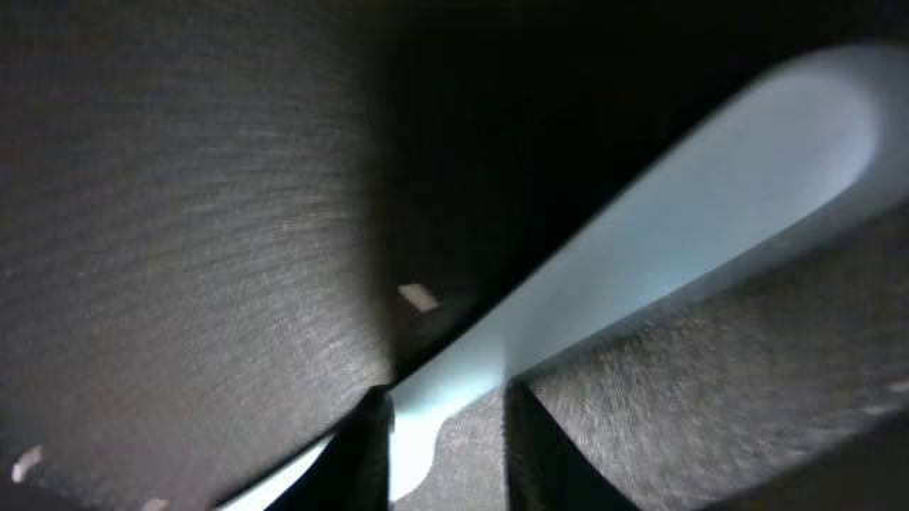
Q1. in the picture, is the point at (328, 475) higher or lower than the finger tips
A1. Lower.

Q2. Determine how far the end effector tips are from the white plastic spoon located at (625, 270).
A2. 4.7 centimetres.

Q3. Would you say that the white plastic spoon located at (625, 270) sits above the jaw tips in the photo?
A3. Yes.

